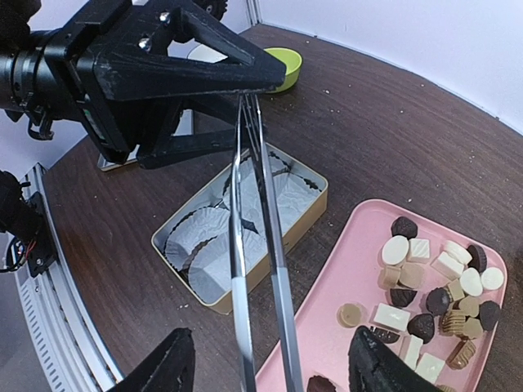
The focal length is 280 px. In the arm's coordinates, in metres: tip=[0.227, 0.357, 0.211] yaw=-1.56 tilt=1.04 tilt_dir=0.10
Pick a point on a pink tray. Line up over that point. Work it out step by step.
Pink tray: at (347, 279)
Where the gripper would land: (297, 357)
Offset right in the image ≈ 0.059 m
Offset up in the image ≈ 0.080 m
Image right, in the arm's axes = (cos(yaw), sin(yaw)) = (cos(-1.56), sin(-1.56)) = (0.011, -1.000)
Image up, in the arm's axes = (-sin(yaw), cos(yaw)) = (1.000, 0.011)
Move = offset right · image right + offset up · image up = 0.059 · (0.011, -1.000) + 0.080 · (1.000, 0.011) = (0.081, -0.058) m
New position = tip + move = (0.227, 0.357) + (0.081, -0.058) = (0.308, 0.299) m
Length of the move = √(0.081² + (-0.058)²) = 0.100 m
Lined up to begin with (within 0.02 m)? 0.100 ≥ 0.02, so no
